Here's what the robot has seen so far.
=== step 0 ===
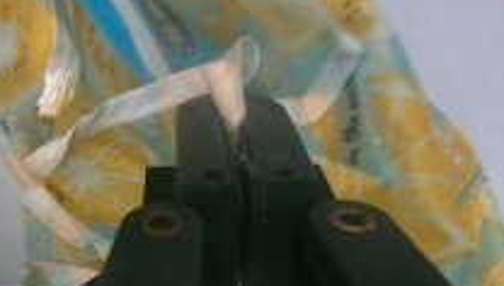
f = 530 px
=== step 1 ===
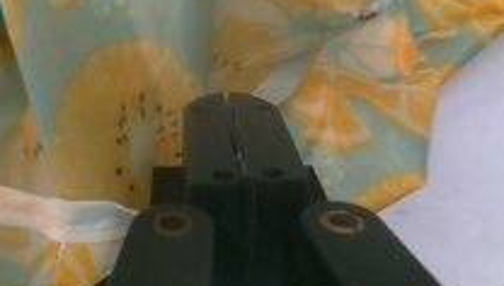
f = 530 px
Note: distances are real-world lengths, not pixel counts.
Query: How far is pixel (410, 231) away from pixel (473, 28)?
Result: around 9.0 cm
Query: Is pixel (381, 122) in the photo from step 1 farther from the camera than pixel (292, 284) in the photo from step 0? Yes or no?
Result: yes
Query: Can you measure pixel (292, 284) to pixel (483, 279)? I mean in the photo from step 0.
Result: around 29.5 cm
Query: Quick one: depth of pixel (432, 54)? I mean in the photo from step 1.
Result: around 22.9 cm
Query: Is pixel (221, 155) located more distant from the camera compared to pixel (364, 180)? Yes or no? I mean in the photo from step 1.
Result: no
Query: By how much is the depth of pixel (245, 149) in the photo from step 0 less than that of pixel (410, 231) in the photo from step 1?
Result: 15.1 cm
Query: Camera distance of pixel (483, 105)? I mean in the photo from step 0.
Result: around 37.1 cm
